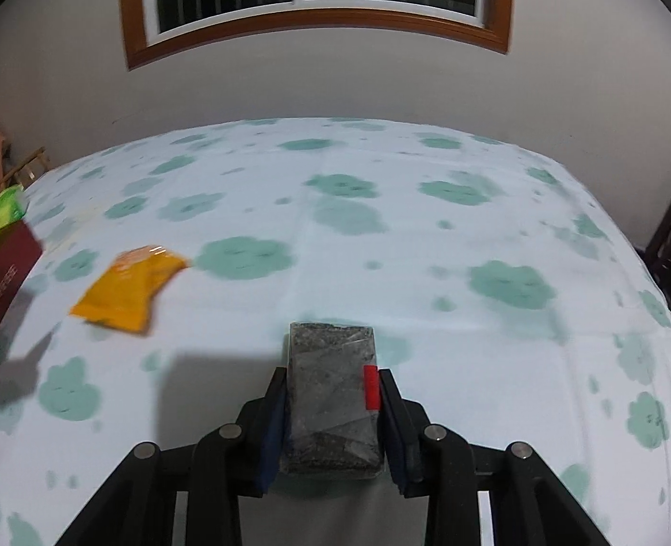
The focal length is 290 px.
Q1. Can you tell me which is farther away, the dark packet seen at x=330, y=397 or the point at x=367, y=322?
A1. The point at x=367, y=322.

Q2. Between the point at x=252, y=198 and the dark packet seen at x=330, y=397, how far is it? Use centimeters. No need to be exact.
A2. Approx. 20 cm.

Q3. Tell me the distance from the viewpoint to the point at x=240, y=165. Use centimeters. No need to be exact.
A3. Approx. 30 cm.

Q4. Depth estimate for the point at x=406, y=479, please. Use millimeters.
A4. Approx. 61 mm.

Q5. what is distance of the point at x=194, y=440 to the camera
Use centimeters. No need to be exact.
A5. Approx. 11 cm.

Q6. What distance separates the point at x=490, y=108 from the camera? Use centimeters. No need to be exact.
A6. Approx. 88 cm.

